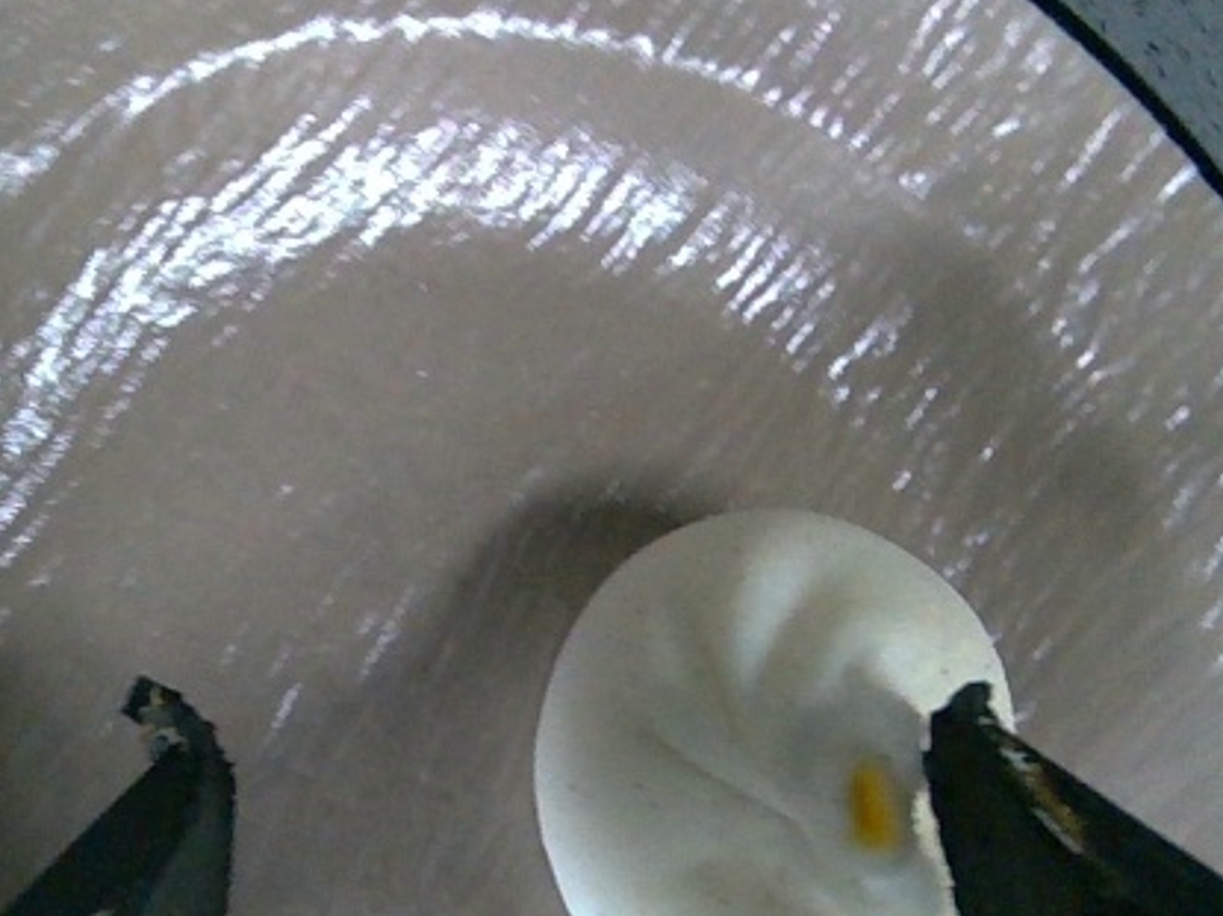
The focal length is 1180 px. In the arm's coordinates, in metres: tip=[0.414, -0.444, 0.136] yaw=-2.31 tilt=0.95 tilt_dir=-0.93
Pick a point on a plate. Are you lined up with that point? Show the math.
Plate: at (213, 237)
Spot straight below the gripper: (530, 769)
Offset right in the picture ≈ -0.034 m
Offset up in the picture ≈ 0.052 m
Picture right, in the arm's axes = (cos(yaw), sin(yaw)) = (cos(-2.31), sin(-2.31)) = (-0.674, -0.739)
Picture up, in the arm's axes = (-sin(yaw), cos(yaw)) = (0.739, -0.674)
Move = offset right × picture right + offset up × picture up = -0.034 × (-0.674, -0.739) + 0.052 × (0.739, -0.674) = (0.061, -0.010) m
Goal = tip + move = (0.414, -0.444) + (0.061, -0.010) = (0.475, -0.454) m
Distance to move = √(0.061² + (-0.010)²) = 0.062 m
Lined up (within 0.02 m)? 0.062 ≥ 0.02, so no
